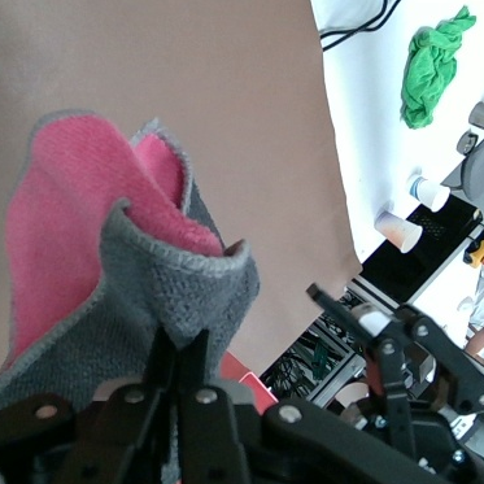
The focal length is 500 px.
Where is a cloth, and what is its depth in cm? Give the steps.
Location: (431, 65)
Endpoints: (408, 125), (446, 20)
Span in the image = √((446 − 408)² + (125 − 20)²) = 112 px
Physical span ≈ 21.6 cm
Distance = focal length × physical span ÷ span in the image = 500 × 21.6 ÷ 112 = 96.4 cm
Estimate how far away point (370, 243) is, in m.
1.28
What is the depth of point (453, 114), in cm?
121.9
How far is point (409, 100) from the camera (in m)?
1.02
